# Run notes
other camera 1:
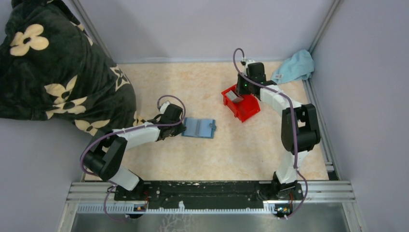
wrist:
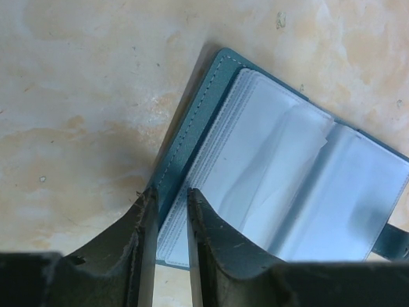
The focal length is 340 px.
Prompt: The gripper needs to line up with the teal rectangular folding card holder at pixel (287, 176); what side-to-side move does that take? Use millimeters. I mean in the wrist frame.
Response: right 60 millimetres

